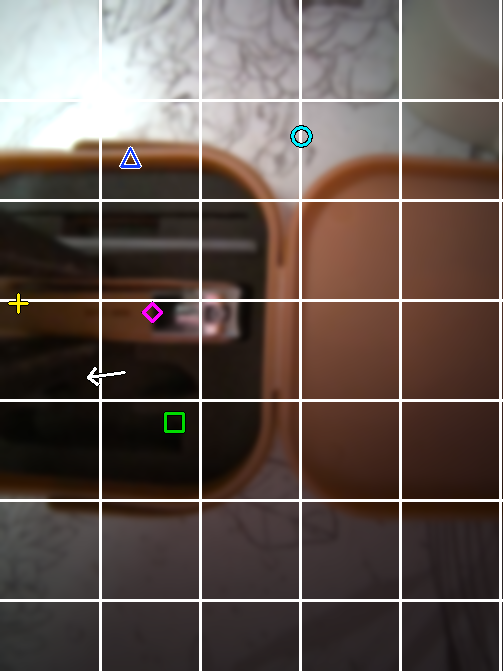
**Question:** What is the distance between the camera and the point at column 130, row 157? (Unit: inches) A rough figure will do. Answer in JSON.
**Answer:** {"estimate_in": 3}

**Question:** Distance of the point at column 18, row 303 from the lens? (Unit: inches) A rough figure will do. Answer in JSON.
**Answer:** {"estimate_in": 3}

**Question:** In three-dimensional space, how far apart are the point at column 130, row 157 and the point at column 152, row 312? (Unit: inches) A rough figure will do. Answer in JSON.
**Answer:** {"estimate_in": 2}

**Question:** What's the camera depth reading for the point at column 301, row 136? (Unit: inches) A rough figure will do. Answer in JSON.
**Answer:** {"estimate_in": 4}

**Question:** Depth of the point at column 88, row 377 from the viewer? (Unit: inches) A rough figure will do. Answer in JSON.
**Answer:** {"estimate_in": 4}

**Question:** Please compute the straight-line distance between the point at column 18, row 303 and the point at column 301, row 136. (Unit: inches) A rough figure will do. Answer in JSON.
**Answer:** {"estimate_in": 4}

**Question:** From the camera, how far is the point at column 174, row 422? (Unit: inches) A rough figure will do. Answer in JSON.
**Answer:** {"estimate_in": 4}

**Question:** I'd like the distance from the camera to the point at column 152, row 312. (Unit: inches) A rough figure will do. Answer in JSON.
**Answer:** {"estimate_in": 3}

